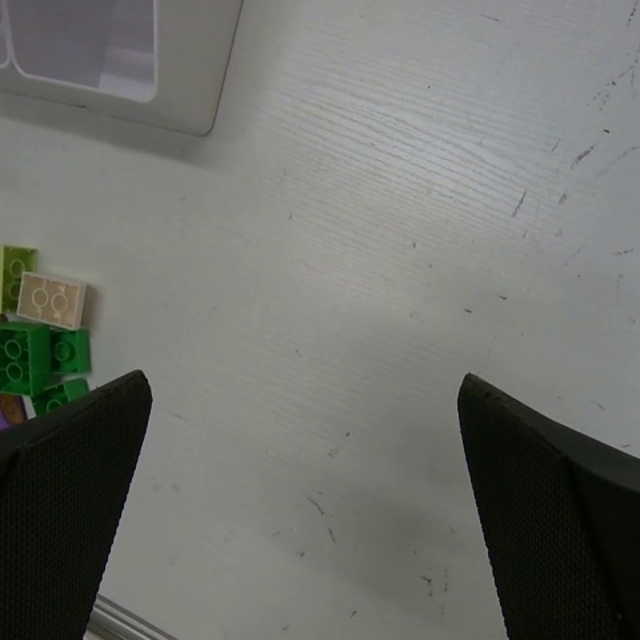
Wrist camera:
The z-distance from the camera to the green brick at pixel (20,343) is 351 mm.
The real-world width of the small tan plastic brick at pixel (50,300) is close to 33 mm.
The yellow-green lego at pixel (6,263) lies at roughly 359 mm from the camera.
